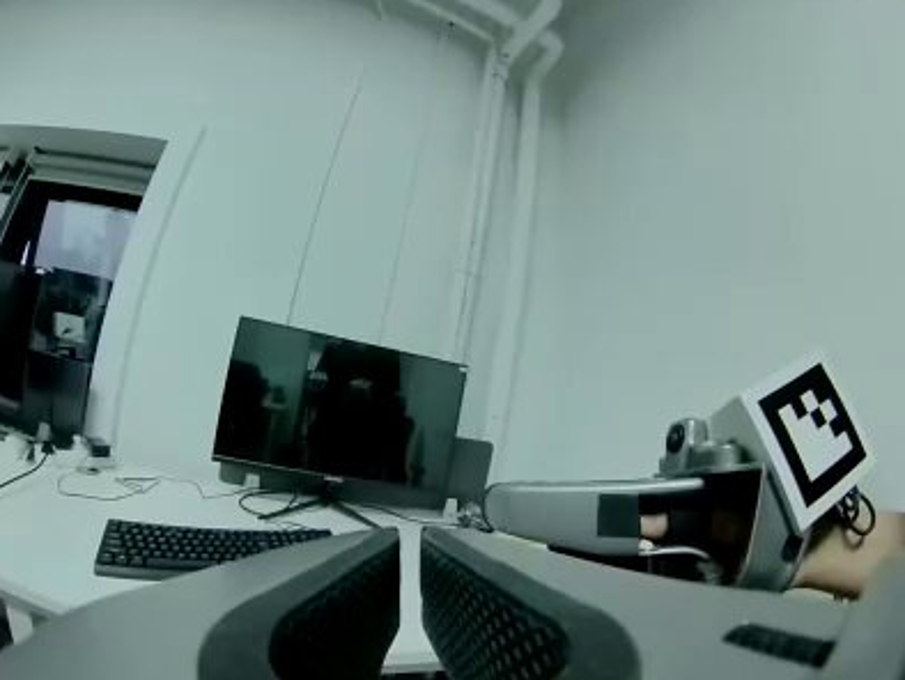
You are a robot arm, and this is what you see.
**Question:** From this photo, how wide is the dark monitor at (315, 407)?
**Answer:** 0.366 m

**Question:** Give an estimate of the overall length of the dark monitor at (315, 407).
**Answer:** 0.604 m

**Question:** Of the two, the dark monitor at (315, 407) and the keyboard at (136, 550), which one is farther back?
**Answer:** the dark monitor

